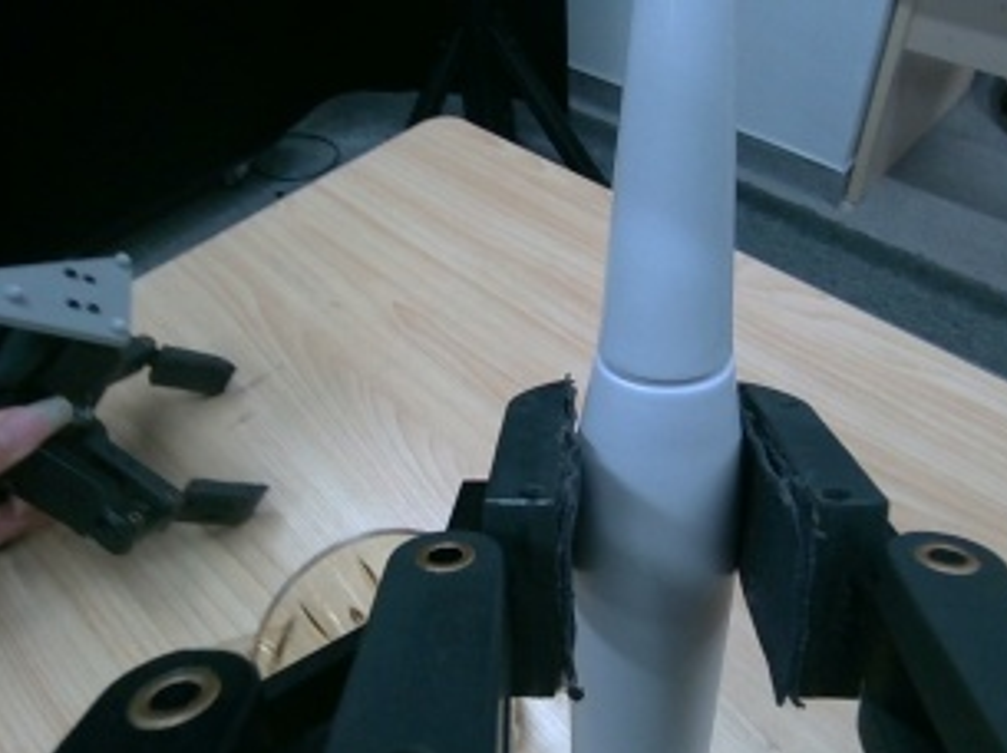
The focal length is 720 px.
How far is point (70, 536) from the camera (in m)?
0.359
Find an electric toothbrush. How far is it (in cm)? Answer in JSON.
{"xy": [658, 315], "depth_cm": 8.0}
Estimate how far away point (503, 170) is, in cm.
55.0
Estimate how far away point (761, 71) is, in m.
1.359
